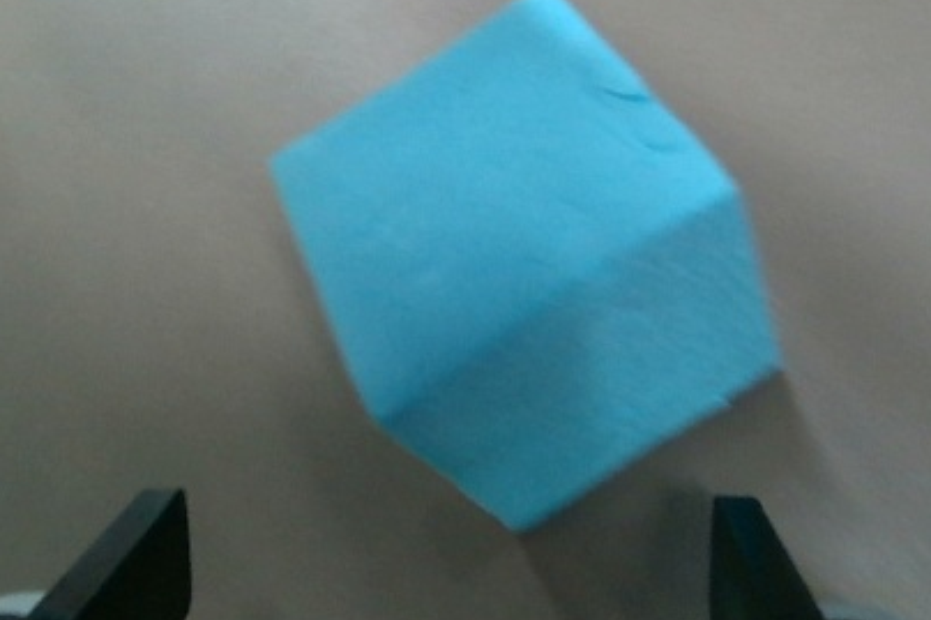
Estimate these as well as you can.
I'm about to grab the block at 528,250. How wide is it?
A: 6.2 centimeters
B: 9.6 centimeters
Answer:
A
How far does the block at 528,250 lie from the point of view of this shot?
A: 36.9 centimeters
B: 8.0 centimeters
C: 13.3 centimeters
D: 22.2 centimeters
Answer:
C
